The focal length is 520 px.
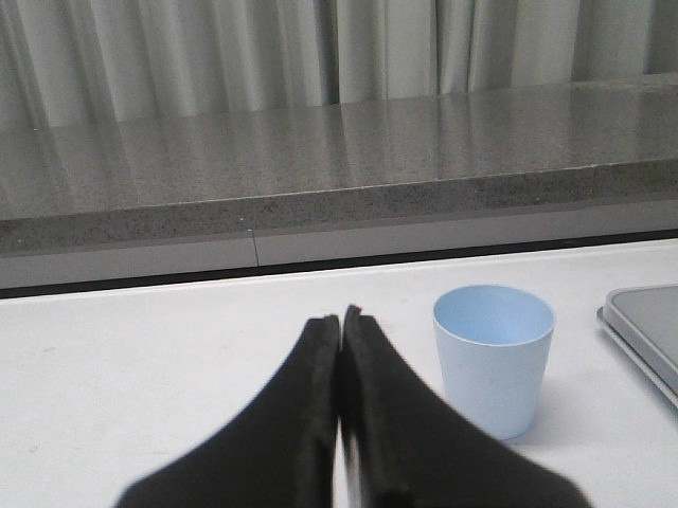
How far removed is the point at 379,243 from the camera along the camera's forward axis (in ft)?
1.93

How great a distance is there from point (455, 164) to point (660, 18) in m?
0.84

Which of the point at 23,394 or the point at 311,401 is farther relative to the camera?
the point at 23,394

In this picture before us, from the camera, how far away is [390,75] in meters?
1.13

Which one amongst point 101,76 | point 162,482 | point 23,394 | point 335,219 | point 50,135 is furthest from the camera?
point 101,76

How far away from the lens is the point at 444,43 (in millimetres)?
1116

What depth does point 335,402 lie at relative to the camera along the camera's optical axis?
0.09m

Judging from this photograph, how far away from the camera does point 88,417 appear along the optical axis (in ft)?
1.31

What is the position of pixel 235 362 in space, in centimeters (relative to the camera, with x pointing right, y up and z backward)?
(-8.9, -11.3, -44.7)

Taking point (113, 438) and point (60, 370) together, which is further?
point (60, 370)

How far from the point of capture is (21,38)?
3.573ft

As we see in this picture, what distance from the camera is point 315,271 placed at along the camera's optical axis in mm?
591

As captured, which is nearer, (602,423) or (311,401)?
(311,401)

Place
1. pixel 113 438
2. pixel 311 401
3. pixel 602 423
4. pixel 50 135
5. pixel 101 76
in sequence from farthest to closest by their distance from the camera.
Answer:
pixel 101 76
pixel 50 135
pixel 113 438
pixel 602 423
pixel 311 401

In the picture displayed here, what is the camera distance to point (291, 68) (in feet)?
3.74

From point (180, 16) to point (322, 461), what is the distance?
3.781ft

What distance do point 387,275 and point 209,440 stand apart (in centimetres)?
50.4

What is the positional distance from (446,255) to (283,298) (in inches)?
7.70

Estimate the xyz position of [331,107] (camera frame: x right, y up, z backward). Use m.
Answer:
(-0.019, 0.259, -1.092)

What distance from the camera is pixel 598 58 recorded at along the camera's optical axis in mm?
1182

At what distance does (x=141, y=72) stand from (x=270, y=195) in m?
0.75

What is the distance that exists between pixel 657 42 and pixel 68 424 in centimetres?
128.7

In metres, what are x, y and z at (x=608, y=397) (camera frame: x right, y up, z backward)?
(0.190, -0.118, -0.371)
